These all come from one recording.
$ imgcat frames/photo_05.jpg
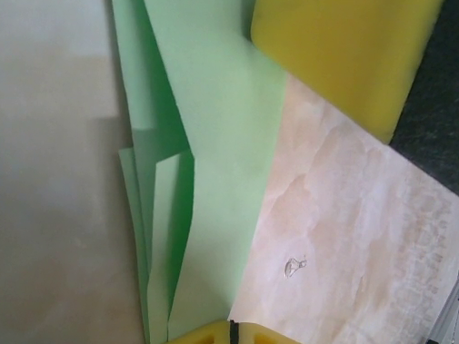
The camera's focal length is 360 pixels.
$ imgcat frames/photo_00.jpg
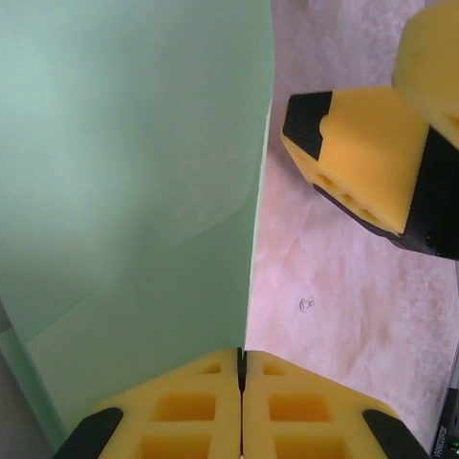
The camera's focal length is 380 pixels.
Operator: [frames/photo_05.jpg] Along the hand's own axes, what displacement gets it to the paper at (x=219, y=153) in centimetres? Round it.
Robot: left 0, up 5 and forward 1
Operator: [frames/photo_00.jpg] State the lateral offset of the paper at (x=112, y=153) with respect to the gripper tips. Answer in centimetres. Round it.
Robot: left 3
